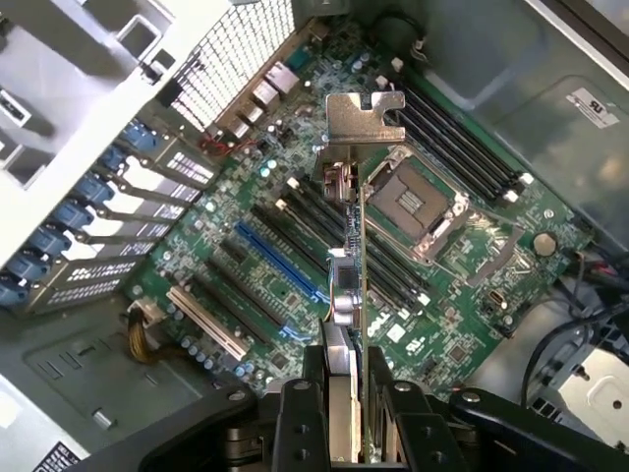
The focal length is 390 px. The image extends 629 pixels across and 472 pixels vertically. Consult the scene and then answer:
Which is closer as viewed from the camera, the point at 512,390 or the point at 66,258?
the point at 66,258

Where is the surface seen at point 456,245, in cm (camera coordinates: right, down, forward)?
(12.5, 0.4, 33.8)

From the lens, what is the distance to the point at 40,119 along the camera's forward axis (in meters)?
0.349

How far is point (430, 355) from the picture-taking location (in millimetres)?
338

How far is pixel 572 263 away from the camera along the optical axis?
33.5cm

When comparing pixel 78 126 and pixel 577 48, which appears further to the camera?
pixel 78 126

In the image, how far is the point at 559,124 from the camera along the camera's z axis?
0.867ft

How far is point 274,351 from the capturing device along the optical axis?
13.47 inches

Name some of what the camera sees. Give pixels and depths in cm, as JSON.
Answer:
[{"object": "gpu", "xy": [353, 295], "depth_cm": 14.8}, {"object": "CPU socket", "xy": [409, 202], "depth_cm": 33.8}, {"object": "large green motherboard", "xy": [473, 256], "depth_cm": 33.7}]

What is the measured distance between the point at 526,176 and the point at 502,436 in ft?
0.930

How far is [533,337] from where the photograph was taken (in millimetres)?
345

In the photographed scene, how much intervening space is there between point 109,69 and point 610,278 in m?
0.496

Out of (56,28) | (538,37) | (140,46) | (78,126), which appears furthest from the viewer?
(78,126)

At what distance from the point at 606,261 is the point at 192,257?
35.1 cm

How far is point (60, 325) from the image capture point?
0.862 ft

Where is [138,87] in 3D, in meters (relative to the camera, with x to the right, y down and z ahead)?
(-0.089, -0.078, 0.195)

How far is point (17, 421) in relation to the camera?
0.200 meters

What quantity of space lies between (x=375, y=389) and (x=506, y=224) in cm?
27.4
